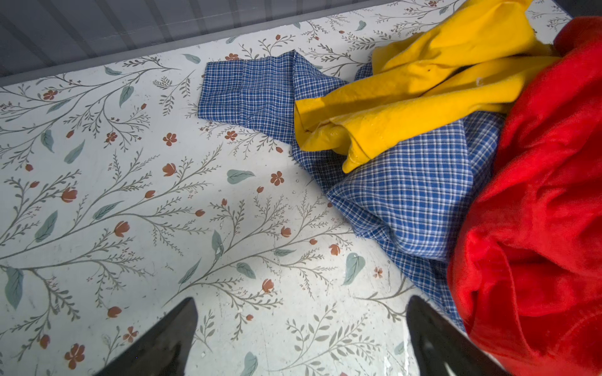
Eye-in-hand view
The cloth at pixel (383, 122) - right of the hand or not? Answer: yes
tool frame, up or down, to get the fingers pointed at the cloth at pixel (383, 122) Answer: up
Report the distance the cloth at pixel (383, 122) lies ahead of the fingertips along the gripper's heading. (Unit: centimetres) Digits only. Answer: 10.8
